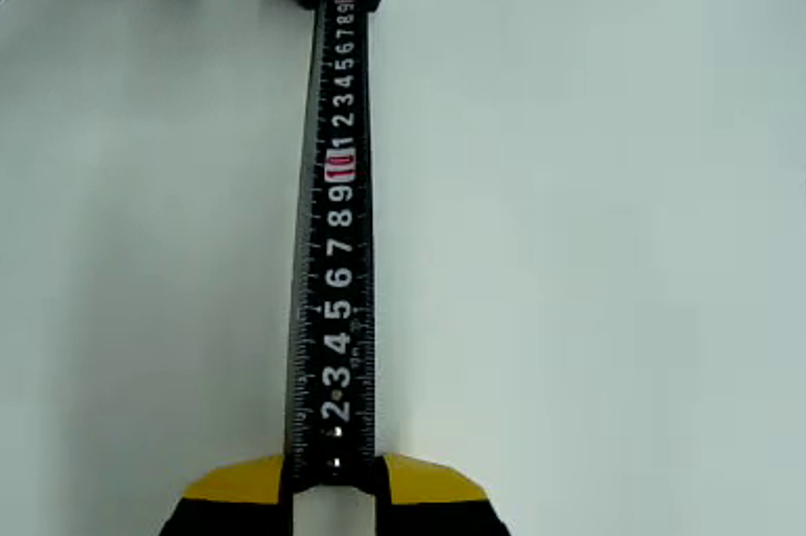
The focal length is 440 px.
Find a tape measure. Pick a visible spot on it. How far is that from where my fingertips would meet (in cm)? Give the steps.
Where the fingertips would meet: at (355, 448), depth ≈ 12.5 cm
Tape measure: at (329, 403), depth ≈ 11.8 cm
Forward = object depth − fingertip depth = 11.8 − 12.5 = -0.7 cm
Right of the fingertips ≈ -0.8 cm
Down from the fingertips ≈ -1.8 cm
Straight-line distance = √(forward² + right² + down²) = √((-0.7)² + (-0.8)² + (-1.8)²) = 2.1 cm
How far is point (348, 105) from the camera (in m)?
0.155
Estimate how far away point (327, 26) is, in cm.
17.6
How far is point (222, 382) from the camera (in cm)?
13.8
